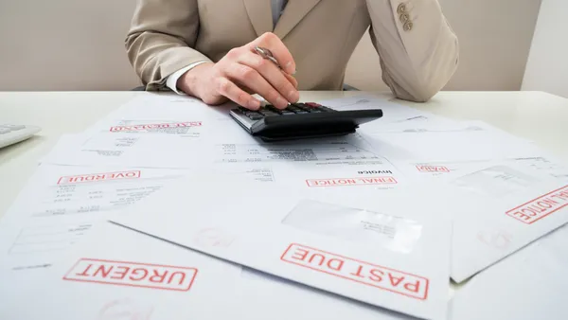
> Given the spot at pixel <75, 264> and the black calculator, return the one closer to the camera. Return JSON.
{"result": "spot at pixel <75, 264>"}
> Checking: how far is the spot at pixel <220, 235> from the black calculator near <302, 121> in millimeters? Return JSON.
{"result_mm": 182}
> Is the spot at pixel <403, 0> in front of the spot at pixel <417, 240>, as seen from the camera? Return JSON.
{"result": false}
